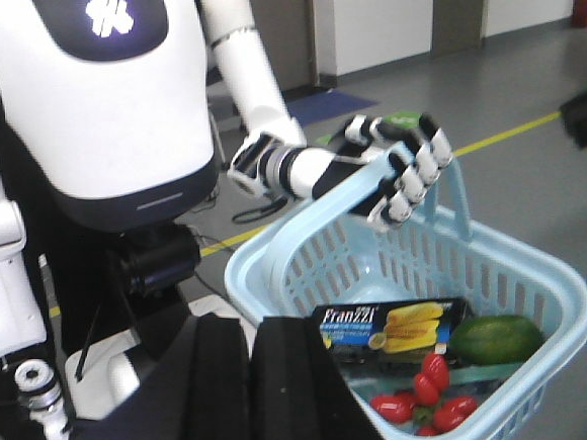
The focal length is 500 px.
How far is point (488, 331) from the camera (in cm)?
47.3
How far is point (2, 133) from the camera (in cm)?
79.9
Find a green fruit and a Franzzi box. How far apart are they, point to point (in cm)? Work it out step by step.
Green fruit: pixel (495, 339), depth: about 46.7 cm
Franzzi box: pixel (390, 326), depth: about 54.2 cm
Gap across the image: about 7.6 cm
Depth gap = 54.2 - 46.7 = 7.5 cm
Distance = sqrt(gap across the image^2 + depth gap^2) = sqrt(7.6^2 + 7.5^2) = 10.7 cm
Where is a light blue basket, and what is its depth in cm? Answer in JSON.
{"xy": [506, 265], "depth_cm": 46.6}
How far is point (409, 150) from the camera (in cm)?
43.3
